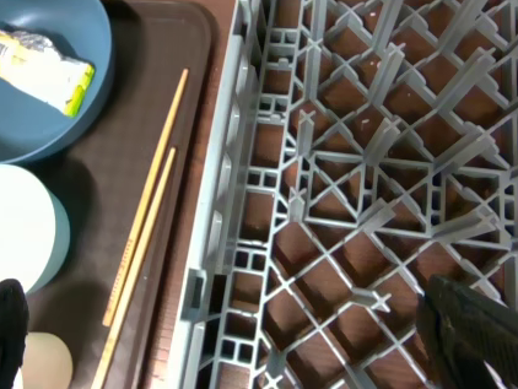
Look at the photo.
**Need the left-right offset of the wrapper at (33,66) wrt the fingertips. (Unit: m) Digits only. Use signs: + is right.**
-0.177

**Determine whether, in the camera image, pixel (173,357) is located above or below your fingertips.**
below

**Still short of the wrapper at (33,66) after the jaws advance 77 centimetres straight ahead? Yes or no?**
no

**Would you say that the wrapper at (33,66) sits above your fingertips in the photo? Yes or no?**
yes

